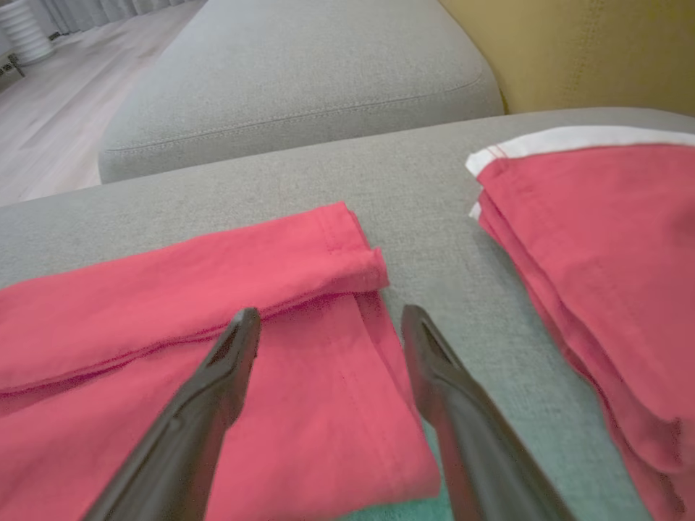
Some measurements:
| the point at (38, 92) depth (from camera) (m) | 1.89 |
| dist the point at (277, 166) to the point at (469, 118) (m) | 0.27 |
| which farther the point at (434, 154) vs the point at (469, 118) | point at (469, 118) |
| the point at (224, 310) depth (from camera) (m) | 0.15 |
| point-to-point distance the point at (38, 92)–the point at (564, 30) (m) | 2.56 |
